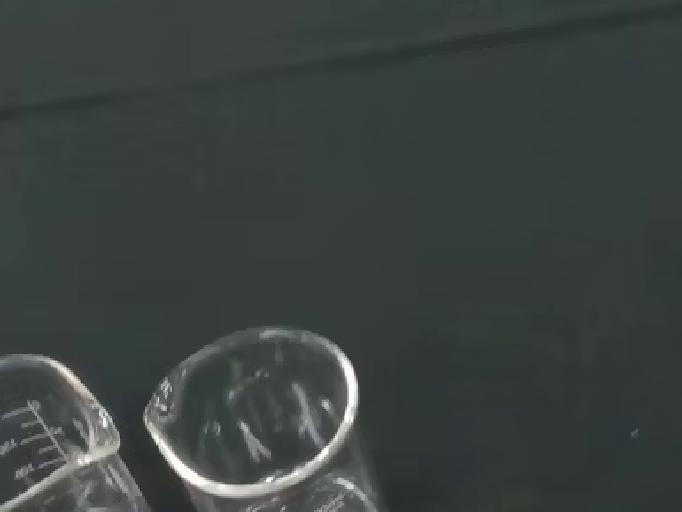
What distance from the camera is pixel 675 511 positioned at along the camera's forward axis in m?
0.401

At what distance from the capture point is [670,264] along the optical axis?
484 millimetres

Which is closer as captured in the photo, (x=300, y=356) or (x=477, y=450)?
(x=300, y=356)

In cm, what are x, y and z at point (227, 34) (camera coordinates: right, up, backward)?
(-7.0, 13.7, -67.0)

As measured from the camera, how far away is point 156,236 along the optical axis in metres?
0.554

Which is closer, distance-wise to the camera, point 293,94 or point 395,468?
point 395,468

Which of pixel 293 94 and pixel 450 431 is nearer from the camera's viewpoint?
pixel 450 431

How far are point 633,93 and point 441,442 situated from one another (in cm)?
23.4

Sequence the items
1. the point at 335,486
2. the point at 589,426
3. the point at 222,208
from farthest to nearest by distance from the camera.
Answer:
the point at 222,208 > the point at 589,426 > the point at 335,486

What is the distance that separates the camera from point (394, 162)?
1.846 ft

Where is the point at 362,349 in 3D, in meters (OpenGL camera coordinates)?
(0.009, -0.042, -0.479)

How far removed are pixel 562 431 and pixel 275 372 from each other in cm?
12.6

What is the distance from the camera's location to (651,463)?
41.6 cm

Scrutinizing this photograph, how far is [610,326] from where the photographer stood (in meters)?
0.465

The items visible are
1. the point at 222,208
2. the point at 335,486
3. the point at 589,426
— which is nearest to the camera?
the point at 335,486

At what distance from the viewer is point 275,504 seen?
335 millimetres

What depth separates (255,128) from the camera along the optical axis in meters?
0.602

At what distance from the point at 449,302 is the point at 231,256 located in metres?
0.115

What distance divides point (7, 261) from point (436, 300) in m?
0.228

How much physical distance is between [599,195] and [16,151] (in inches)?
12.94

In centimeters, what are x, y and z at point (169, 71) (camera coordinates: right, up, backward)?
(-10.4, 11.2, -65.4)

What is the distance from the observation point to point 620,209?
1.680 feet

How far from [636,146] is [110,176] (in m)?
0.278
